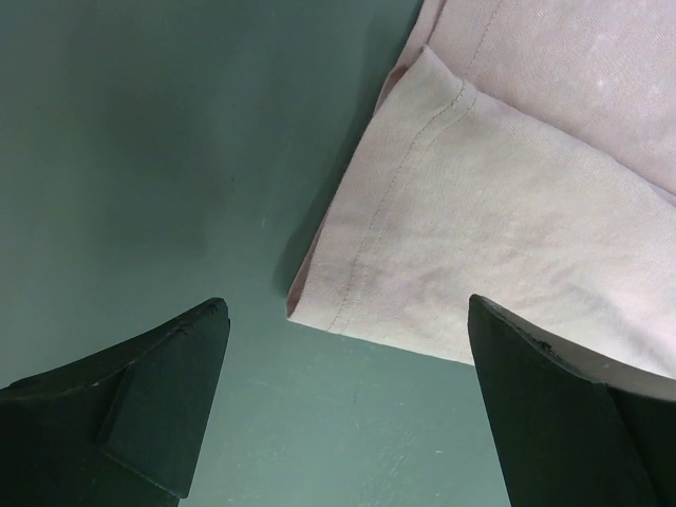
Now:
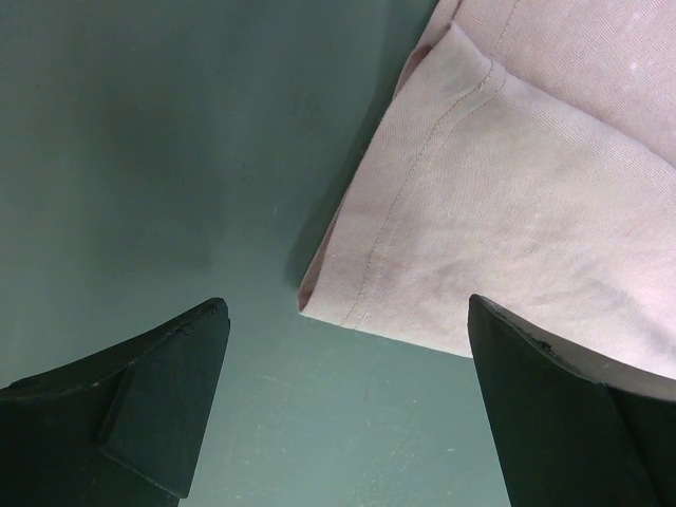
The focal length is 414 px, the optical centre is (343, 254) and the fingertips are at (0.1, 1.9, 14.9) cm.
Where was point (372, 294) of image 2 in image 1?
[356, 300]
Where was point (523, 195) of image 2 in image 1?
[499, 205]
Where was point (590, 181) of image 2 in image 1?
[562, 191]
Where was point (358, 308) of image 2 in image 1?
[344, 314]
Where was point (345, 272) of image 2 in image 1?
[330, 279]
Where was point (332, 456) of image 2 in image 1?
[322, 459]
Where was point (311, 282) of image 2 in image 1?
[298, 290]
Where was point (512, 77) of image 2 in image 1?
[483, 95]
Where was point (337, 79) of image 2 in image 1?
[320, 97]
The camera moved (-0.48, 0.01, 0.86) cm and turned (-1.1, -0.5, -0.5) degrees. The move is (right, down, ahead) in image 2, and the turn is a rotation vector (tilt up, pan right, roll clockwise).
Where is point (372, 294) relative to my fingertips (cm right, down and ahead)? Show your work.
Same point in image 1: (356, 300)
Lens distortion: small
Corrected for the turn = (356, 300) rotated by (1.1, 0.5, 0.5) degrees = (359, 292)
Parallax in x = 359 - 372 = -13 px
Pixels from centre = 359 - 343 = 16 px
Depth = (focal length × move right - pixels from centre × move ahead) / parallax = (414 × (-0.48) - 16 × 0.86) / (-13) = (-198.72 - 13.76) / (-13) = -212.48 / (-13) = 16.3 cm
Right of the camera = (x - centre x) × depth / focal length = (372 - 343) × 16.3 / 414 = 1.1 cm
Down from the camera = (y - centre y) × depth / focal length = (294 - 254) × 16.3 / 414 = 1.6 cm
Offset = (right, down, depth) - fingertips = (1.1, 1.6, 16.3) - (0.1, 1.9, 14.9) = (1.0, -0.3, 1.4) cm
Between the fingers? maybe
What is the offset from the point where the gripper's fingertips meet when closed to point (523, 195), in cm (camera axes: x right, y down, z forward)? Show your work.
Same point in image 1: (499, 205)
Lens distortion: small
Corrected for the turn = (499, 205) rotated by (1.1, 0.5, 0.5) degrees = (504, 198)
Parallax in x = 504 - 523 = -19 px
Pixels from centre = 504 - 343 = 161 px
Depth = (focal length × move right - pixels from centre × move ahead) / parallax = (414 × (-0.48) - 161 × 0.86) / (-19) = (-198.72 - 138.46) / (-19) = -337.18 / (-19) = 17.7 cm
Right of the camera = (x - centre x) × depth / focal length = (523 - 343) × 17.7 / 414 = 7.7 cm
Down from the camera = (y - centre y) × depth / focal length = (195 - 254) × 17.7 / 414 = -2.5 cm
Offset = (right, down, depth) - fingertips = (7.7, -2.5, 17.7) - (0.1, 1.9, 14.9) = (7.6, -4.4, 2.8) cm
Between the fingers? no
